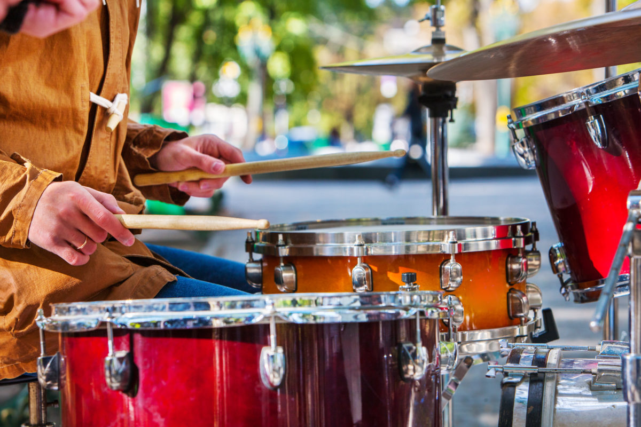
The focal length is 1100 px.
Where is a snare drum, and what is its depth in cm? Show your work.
Location: (406, 250)
Edge pixels: (247, 247), (536, 270)
Apparent size = sqrt((536 - 247)^2 + (270 - 247)^2) = 290 px
True size ≈ 36.9 cm
Distance from the camera = focal length * true size / apparent size = 1100 * 36.9 / 290 = 140.0 cm
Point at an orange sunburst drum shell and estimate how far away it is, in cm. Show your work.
Location: (425, 267)
Edge pixels: (254, 247), (523, 282)
Apparent size = sqrt((523 - 254)^2 + (282 - 247)^2) = 271 px
True size ≈ 34.6 cm
Distance from the camera = focal length * true size / apparent size = 1100 * 34.6 / 271 = 140.4 cm
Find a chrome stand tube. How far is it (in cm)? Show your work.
Location: (438, 164)
Edge pixels: (437, 117), (439, 214)
Apparent size = sqrt((439 - 437)^2 + (214 - 117)^2) = 97 px
True size ≈ 16.2 cm
Distance from the camera = focal length * true size / apparent size = 1100 * 16.2 / 97 = 183.7 cm
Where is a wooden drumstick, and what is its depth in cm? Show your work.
Location: (266, 167)
Edge pixels: (133, 180), (404, 151)
Apparent size = sqrt((404 - 133)^2 + (180 - 151)^2) = 273 px
True size ≈ 35.3 cm
Distance from the camera = focal length * true size / apparent size = 1100 * 35.3 / 273 = 142.2 cm
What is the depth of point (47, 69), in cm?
125.6
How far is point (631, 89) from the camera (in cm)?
136.8
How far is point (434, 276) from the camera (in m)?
1.386
